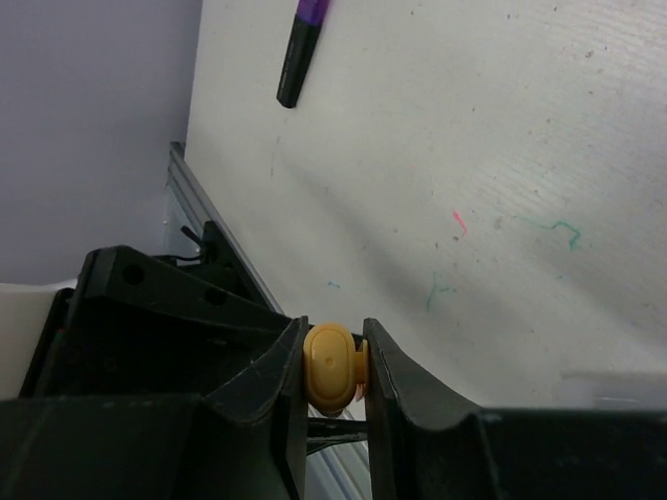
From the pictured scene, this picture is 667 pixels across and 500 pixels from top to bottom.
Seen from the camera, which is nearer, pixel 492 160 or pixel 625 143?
pixel 625 143

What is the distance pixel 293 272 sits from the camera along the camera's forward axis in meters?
0.406

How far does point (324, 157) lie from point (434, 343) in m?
0.174

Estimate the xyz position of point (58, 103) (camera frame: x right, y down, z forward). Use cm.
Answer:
(-36.6, -19.5, 55.3)

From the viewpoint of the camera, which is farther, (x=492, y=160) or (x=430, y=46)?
(x=430, y=46)

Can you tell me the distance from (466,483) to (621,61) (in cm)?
20.3

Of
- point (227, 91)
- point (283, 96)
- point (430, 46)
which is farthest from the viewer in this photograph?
point (227, 91)

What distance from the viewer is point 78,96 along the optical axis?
56.1cm

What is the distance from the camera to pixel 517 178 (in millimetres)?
211

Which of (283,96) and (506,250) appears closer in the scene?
(506,250)

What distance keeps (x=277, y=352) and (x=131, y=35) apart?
0.597 metres

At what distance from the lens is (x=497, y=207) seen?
0.222m

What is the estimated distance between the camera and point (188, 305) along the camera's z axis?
6.47 inches

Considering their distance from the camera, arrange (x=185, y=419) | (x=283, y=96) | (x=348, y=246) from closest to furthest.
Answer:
(x=185, y=419) < (x=348, y=246) < (x=283, y=96)

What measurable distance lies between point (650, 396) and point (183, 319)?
0.195 metres

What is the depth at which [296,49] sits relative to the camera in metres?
0.342

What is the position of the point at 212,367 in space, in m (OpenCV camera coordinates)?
(-0.054, 0.052, 0.183)

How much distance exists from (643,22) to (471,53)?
3.20 inches

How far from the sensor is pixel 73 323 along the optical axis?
146mm

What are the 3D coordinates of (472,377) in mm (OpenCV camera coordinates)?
(84, 77, 245)

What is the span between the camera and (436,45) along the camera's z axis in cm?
24.5

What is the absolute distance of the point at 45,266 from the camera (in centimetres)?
68.5

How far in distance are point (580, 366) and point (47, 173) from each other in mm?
689
